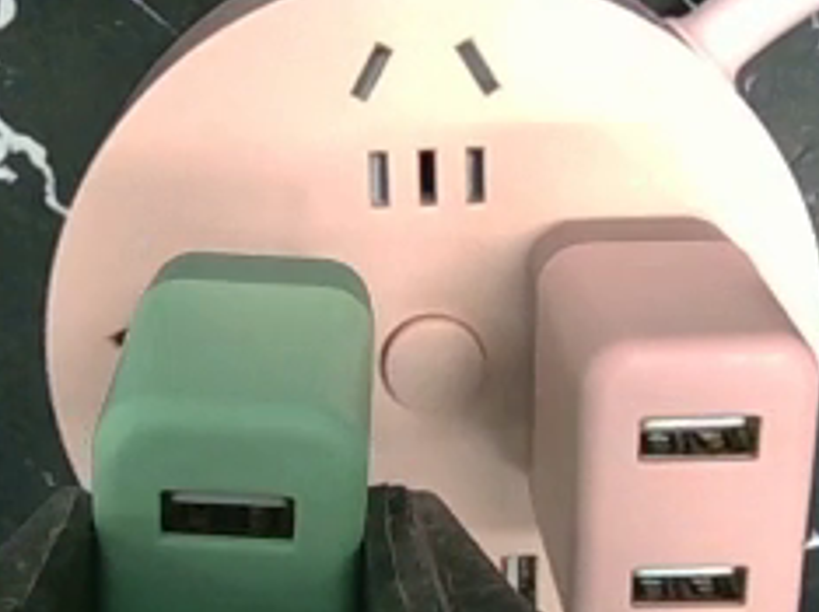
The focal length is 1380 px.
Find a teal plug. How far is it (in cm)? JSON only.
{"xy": [236, 417], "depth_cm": 12.6}
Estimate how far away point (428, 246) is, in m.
0.184
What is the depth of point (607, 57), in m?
0.174
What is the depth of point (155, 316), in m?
0.145
